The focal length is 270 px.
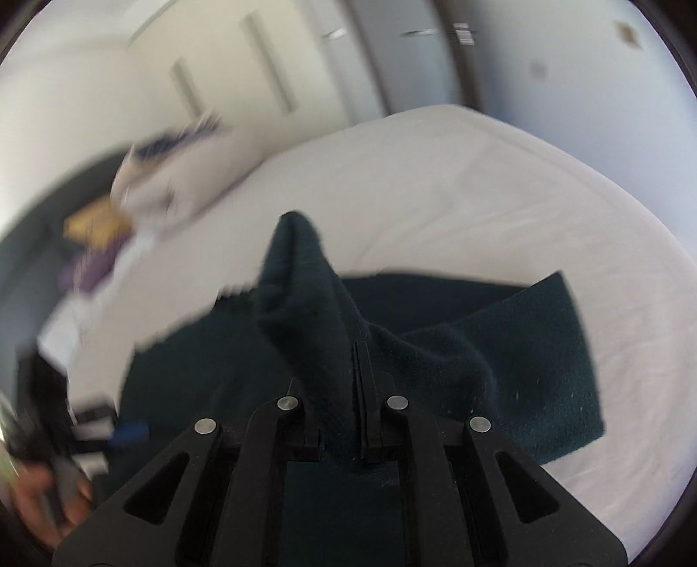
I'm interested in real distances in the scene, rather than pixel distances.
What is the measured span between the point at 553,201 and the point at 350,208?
30.9 cm

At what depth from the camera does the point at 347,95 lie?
166.1 centimetres

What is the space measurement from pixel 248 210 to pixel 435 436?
674 millimetres

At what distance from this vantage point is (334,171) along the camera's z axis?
599 millimetres

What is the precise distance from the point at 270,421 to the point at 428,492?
45 millimetres

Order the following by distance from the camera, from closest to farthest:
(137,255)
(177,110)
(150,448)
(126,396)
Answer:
(150,448) < (126,396) < (137,255) < (177,110)

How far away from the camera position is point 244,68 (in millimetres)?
1499

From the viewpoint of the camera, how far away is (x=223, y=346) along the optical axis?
291 millimetres

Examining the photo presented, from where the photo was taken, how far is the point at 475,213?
12.01 inches

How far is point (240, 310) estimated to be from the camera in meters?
0.334

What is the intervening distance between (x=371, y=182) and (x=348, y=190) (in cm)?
4.8

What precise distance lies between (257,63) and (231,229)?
6.193 feet

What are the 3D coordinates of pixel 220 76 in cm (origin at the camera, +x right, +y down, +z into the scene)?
(-102.9, -174.4, 152.6)

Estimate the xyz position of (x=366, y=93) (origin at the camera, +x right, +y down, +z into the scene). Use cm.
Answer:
(17.4, -162.4, 182.8)

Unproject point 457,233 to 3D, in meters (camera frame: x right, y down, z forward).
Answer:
(0.129, -0.064, 0.291)

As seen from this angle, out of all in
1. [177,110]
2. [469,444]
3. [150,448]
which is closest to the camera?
[469,444]

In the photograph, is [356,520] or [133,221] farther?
[133,221]

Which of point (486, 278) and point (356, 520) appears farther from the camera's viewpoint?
point (486, 278)

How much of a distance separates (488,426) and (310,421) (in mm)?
52

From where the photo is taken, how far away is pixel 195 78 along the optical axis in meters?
1.513

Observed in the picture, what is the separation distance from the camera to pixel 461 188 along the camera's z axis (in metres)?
0.357

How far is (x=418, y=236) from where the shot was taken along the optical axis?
314mm

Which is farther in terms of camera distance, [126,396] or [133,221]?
[133,221]
